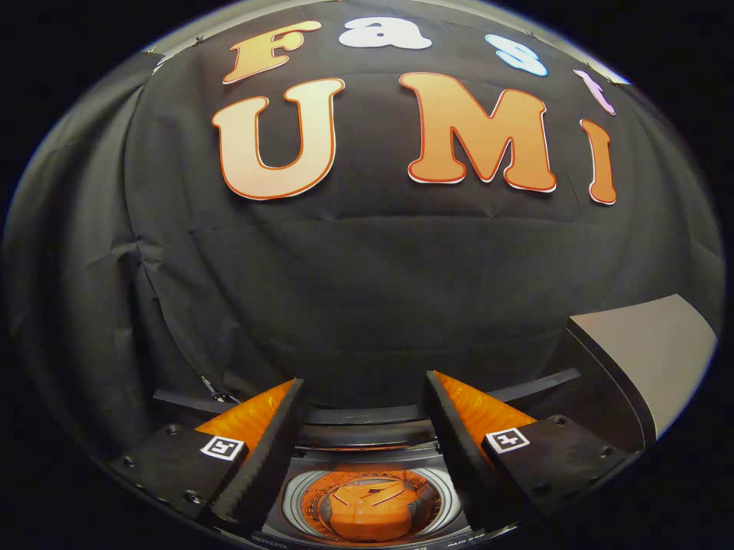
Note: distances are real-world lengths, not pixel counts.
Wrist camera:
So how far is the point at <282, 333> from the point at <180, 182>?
21.5 in.

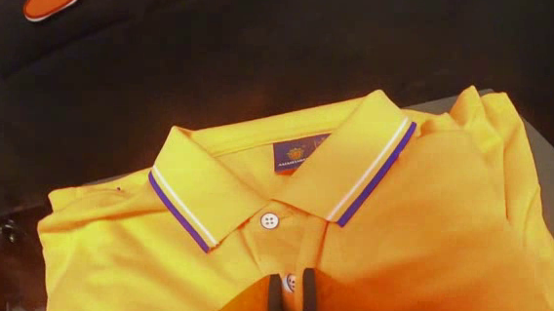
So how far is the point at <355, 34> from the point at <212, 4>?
11.1 in.

